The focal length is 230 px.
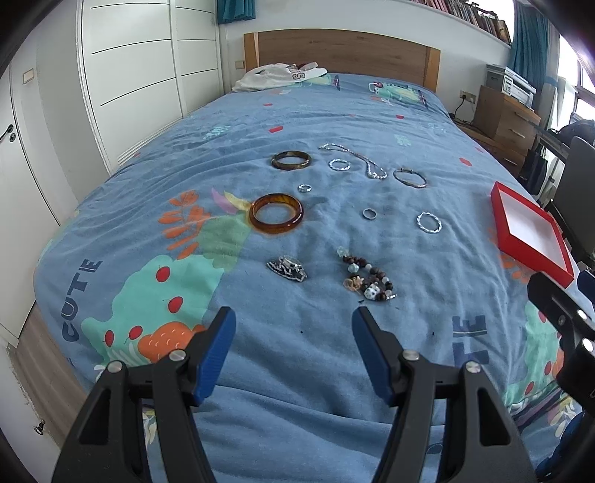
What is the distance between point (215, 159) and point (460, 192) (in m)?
0.501

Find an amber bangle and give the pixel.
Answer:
(276, 218)

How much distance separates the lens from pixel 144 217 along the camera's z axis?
330 millimetres

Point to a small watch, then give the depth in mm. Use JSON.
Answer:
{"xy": [288, 268], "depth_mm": 260}

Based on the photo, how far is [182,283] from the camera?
24.7cm

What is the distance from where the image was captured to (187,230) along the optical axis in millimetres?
305

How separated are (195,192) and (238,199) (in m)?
0.089

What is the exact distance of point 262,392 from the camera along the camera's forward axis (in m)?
0.171

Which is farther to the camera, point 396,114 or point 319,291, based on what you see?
point 396,114

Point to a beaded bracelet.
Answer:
(366, 281)

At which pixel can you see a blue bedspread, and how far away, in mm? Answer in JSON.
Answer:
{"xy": [335, 123], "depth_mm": 589}

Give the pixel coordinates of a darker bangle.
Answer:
(291, 160)

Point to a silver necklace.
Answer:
[371, 166]

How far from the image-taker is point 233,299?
23.1cm

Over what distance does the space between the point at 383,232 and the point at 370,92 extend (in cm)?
125.3

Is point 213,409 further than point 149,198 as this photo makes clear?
No

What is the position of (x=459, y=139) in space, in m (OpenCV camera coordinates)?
(0.654, -0.442, 0.652)

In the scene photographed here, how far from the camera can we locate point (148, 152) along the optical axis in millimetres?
571

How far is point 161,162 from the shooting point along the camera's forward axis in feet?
1.572

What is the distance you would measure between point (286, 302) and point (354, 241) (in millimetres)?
117

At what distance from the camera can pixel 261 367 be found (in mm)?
186

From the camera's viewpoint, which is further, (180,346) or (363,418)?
(180,346)

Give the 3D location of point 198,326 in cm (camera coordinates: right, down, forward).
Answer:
(-9.8, 7.8, 20.9)
